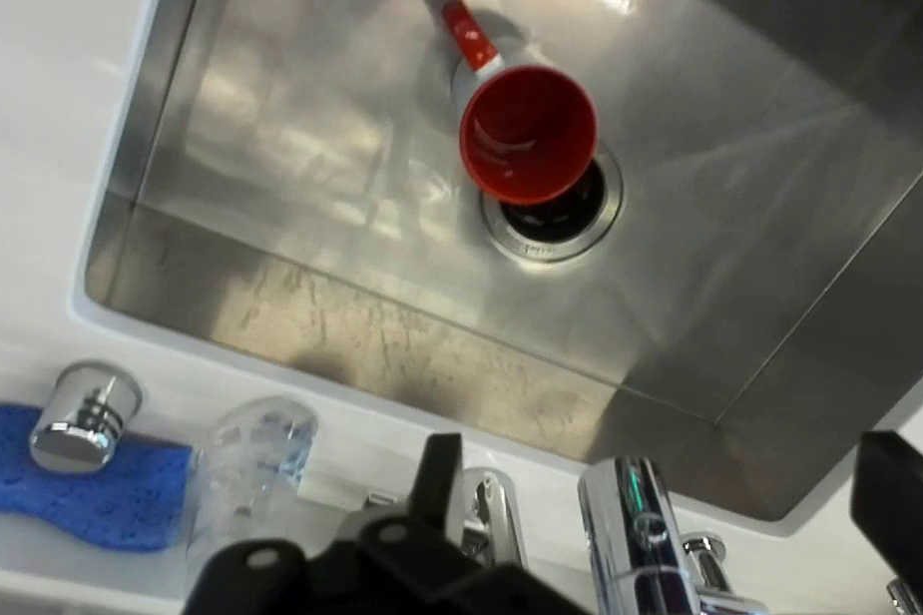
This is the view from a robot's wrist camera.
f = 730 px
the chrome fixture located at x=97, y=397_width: 4.2 centimetres
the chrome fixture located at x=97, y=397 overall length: 6.6 centimetres
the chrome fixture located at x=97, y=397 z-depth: 41.0 centimetres
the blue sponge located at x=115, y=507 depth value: 40.7 centimetres
